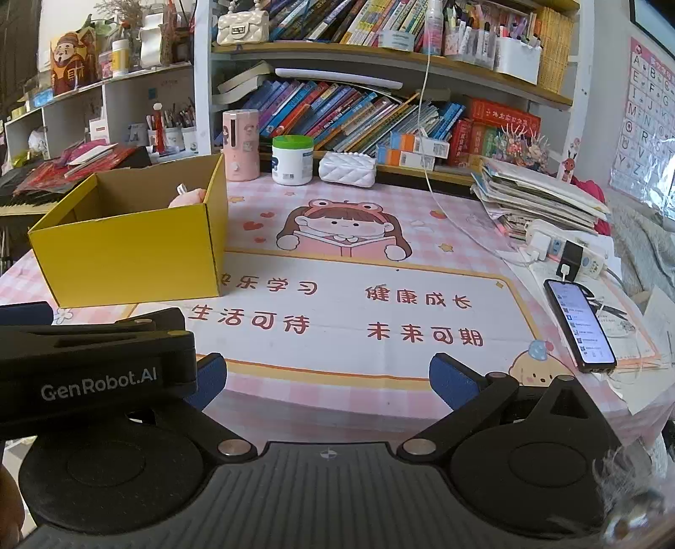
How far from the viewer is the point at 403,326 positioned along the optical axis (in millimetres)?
341

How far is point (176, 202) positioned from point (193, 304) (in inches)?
6.54

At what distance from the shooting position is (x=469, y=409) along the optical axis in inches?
2.70

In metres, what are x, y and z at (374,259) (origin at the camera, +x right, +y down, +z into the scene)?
(0.070, -0.029, 0.448)

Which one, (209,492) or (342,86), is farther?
(342,86)

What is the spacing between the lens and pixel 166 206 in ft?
1.538

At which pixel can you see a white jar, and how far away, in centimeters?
(292, 161), 63.5 centimeters

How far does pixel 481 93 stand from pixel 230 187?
0.770 meters

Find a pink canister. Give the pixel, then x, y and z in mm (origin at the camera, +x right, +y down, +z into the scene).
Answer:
(241, 144), at (-185, -301, 634)

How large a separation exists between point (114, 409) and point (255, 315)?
279 millimetres

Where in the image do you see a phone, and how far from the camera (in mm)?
[580, 325], 315 mm

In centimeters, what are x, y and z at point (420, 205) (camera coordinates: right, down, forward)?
(19.9, -15.8, 63.2)

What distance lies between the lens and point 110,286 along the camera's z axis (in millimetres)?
314

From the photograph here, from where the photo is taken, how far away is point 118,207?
1.478 ft

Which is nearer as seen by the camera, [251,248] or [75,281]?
[75,281]

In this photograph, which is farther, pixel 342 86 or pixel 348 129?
pixel 348 129

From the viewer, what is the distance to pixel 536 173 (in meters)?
0.589

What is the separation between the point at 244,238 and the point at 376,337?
26.6 centimetres

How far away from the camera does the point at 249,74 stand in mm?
658

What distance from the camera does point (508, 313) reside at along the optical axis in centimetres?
36.8

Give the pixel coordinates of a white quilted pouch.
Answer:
(347, 169)

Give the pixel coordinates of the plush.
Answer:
(188, 198)

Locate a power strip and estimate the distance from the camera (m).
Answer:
(592, 264), 0.416 m
